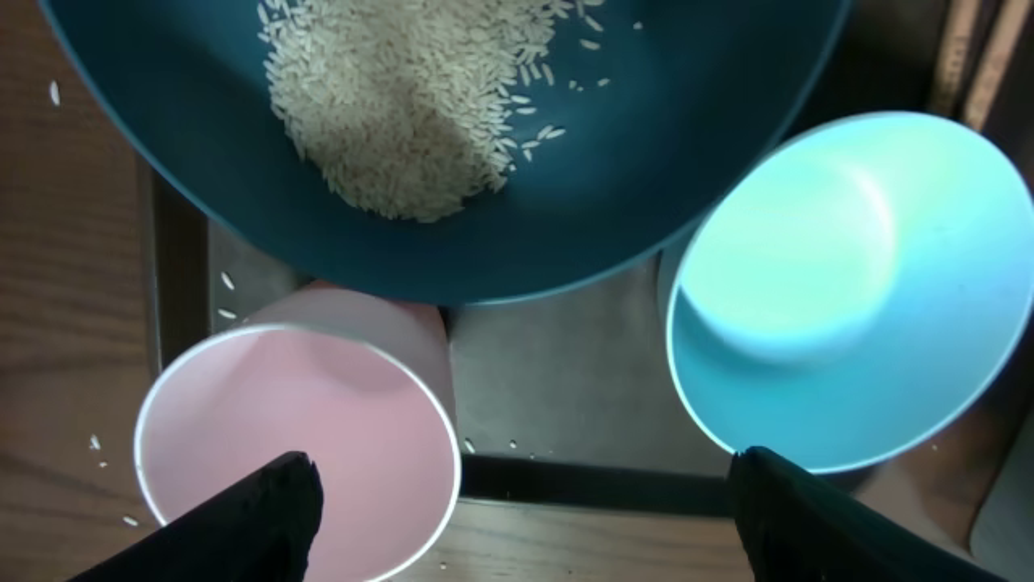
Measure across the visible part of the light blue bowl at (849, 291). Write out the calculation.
Real size ~ 11.7 cm
Opposite edges: (711, 438), (998, 151)
Size in the image = sqrt((998 - 711)**2 + (438 - 151)**2) = 406 px
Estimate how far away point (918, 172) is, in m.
0.167
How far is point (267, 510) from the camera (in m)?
0.079
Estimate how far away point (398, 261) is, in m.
0.162
